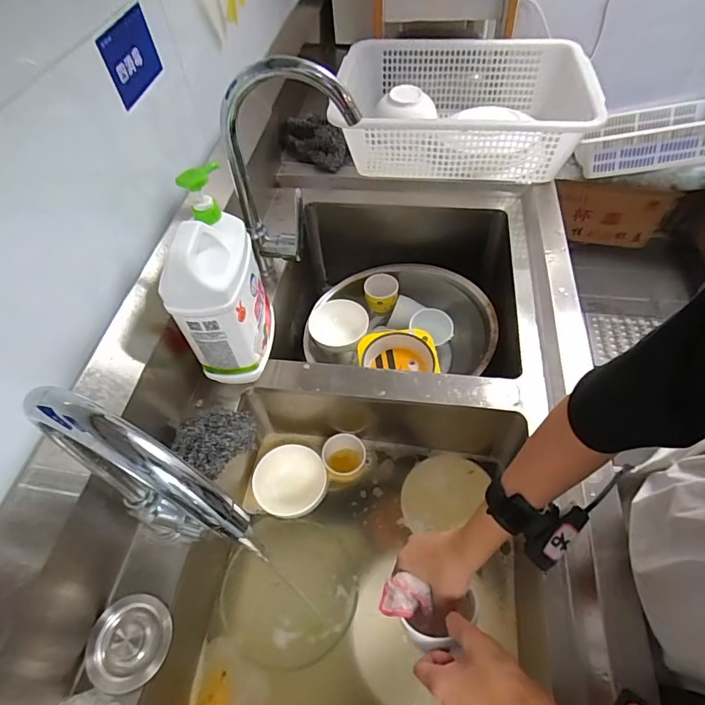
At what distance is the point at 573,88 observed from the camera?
0.976 m

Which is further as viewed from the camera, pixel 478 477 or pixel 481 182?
pixel 481 182

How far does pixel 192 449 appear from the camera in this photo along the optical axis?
578 millimetres

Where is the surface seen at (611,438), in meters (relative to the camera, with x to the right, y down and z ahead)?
(0.208, 0.069, 0.367)

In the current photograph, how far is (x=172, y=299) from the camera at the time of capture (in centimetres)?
51.2

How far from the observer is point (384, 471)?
0.744 meters

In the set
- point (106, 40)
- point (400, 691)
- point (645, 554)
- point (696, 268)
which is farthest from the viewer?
point (696, 268)

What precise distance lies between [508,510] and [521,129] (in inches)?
24.69

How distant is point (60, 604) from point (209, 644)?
0.210 meters

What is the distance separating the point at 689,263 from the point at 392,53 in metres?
1.452

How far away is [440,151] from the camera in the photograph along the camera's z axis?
33.03 inches

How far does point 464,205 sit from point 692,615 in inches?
28.38

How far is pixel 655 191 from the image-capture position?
1.613 m

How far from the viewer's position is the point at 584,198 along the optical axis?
170.4cm

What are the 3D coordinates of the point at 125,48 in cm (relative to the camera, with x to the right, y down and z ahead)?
(-26.7, -35.9, 53.9)

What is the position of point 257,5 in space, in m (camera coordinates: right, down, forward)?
(-0.261, -0.954, 1.259)

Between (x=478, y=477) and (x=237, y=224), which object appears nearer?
(x=237, y=224)

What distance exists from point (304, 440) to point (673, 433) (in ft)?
1.792

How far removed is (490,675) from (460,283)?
0.686 metres

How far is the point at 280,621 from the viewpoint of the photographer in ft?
2.017

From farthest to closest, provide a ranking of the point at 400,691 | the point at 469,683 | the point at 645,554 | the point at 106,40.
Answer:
the point at 400,691, the point at 106,40, the point at 645,554, the point at 469,683

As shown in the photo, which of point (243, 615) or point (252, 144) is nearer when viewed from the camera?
point (243, 615)

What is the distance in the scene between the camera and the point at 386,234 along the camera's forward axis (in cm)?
97.8
